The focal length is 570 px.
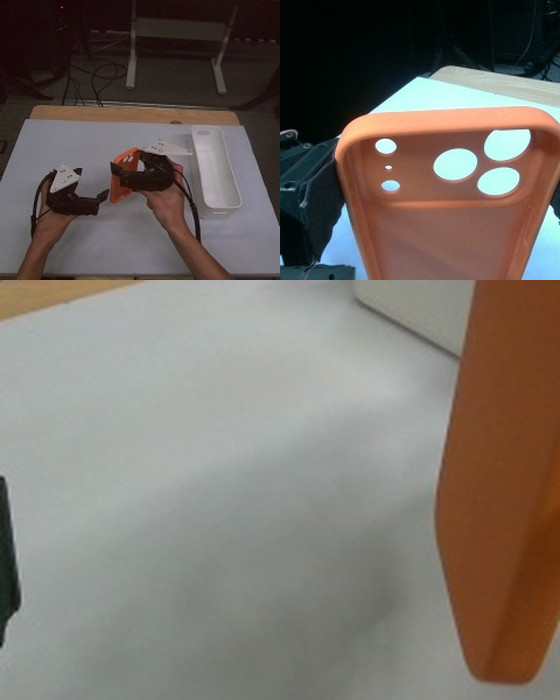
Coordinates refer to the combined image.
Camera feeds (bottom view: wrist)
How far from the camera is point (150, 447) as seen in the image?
0.962ft

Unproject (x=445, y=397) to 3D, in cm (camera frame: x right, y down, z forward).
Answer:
(10.0, -5.7, 35.4)

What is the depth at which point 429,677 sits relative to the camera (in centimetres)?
22.2

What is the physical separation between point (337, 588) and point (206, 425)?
0.391 ft

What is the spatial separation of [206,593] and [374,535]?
0.084m

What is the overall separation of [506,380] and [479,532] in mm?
37

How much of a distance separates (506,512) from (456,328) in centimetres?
27.4

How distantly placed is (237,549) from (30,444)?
0.124m

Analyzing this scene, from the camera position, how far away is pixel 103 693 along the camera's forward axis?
0.657 ft

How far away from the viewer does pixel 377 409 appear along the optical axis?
0.336 meters

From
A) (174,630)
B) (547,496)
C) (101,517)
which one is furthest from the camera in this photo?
(101,517)

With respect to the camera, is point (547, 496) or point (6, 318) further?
point (6, 318)

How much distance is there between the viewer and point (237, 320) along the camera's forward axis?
39.3 cm

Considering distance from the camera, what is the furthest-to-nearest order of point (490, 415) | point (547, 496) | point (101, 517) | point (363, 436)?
point (363, 436) > point (101, 517) > point (490, 415) > point (547, 496)

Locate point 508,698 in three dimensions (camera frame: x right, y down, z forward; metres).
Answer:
(0.085, 0.078, 0.220)

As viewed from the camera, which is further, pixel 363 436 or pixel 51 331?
pixel 51 331

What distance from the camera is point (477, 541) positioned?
0.476 ft

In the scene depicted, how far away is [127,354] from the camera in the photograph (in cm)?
35.0

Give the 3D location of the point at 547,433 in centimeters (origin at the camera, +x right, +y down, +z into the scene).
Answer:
(4.8, -1.0, 10.6)

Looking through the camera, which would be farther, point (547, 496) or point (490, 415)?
point (490, 415)

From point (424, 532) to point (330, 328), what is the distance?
184 millimetres

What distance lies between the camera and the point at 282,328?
1.282ft

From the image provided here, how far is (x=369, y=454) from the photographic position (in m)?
0.308
